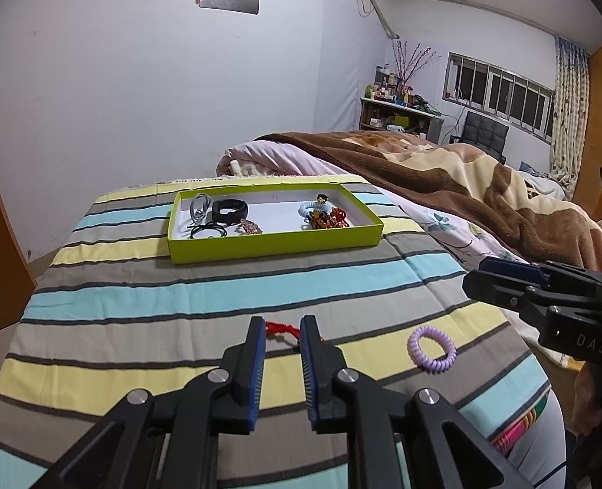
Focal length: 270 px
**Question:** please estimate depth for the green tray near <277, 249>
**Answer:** Roughly 318 mm.

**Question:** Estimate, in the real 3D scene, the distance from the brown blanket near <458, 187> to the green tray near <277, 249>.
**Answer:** Roughly 719 mm.

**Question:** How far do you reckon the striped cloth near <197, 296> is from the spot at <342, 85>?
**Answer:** Roughly 2257 mm.

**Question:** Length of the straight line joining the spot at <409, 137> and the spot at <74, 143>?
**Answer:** Roughly 1854 mm.

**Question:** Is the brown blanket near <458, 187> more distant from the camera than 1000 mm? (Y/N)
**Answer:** N.

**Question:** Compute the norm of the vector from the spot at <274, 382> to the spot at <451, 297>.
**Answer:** Roughly 235 mm.

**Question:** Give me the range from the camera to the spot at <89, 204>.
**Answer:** Roughly 980 mm.

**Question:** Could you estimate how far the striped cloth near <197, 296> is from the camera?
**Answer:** Roughly 253 mm.

